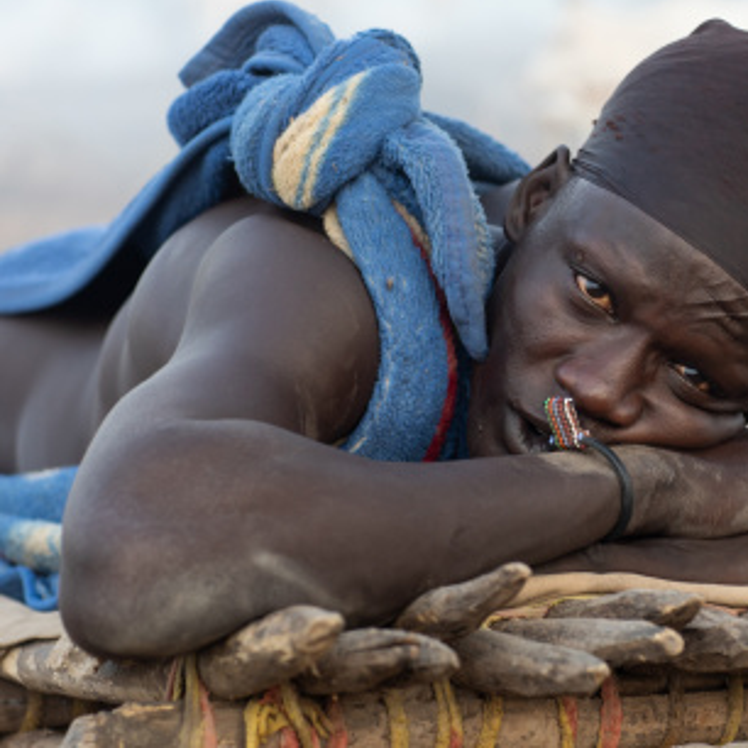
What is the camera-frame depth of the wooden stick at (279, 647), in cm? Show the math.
Edge pixels: (204, 684), (341, 615)
Actual span parallel to the image plane ≈ 5.9 cm
Apparent span = √((341 − 204)² + (684 − 615)²) = 153 px
Focal length ≈ 5690 px
Depth = focal length × actual span ÷ apparent span = 5690 × 5.9 ÷ 153 = 219.4 cm
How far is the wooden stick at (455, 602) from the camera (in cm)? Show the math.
Edge pixels: (395, 624), (530, 576)
Actual span parallel to the image plane ≈ 5.6 cm
Apparent span = √((530 − 395)² + (624 − 576)²) = 143 px
Depth = focal length × actual span ÷ apparent span = 5690 × 5.6 ÷ 143 = 222.8 cm
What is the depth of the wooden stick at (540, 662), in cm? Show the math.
Edge pixels: (452, 646), (604, 681)
Actual span parallel to the image plane ≈ 6.1 cm
Apparent span = √((604 − 452)² + (681 − 646)²) = 156 px
Depth = focal length × actual span ÷ apparent span = 5690 × 6.1 ÷ 156 = 222.5 cm
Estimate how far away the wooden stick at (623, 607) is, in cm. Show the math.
Edge pixels: (559, 601), (699, 612)
Actual span parallel to the image plane ≈ 5.6 cm
Apparent span = √((699 − 559)² + (612 − 601)²) = 140 px
Depth = focal length × actual span ÷ apparent span = 5690 × 5.6 ÷ 140 = 227.6 cm
